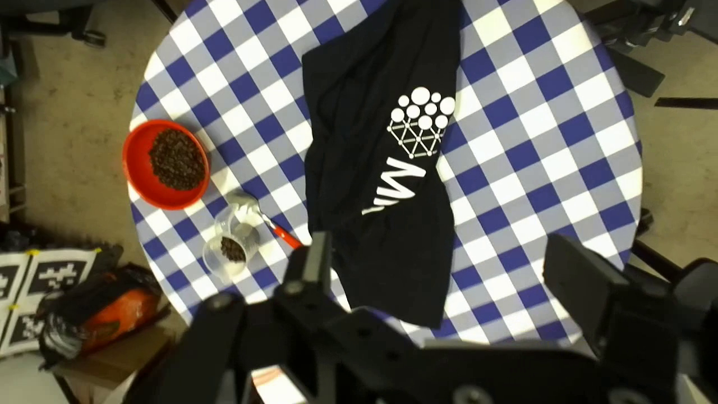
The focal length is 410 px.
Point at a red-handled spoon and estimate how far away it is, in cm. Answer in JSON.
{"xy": [286, 235], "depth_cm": 78.4}
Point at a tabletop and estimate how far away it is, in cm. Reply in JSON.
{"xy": [516, 214], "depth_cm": 70.5}
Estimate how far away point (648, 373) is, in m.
0.08
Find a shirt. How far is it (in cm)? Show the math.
Location: (387, 257)
Opposite edges: (305, 162), (436, 164)
Size in the image = sqrt((436 - 305)^2 + (164 - 162)^2) = 131 px
True size: about 22.8 cm
Distance from the camera = focal length * true size / size in the image = 410 * 22.8 / 131 = 71.4 cm
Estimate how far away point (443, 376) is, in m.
0.08
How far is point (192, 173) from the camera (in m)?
0.77
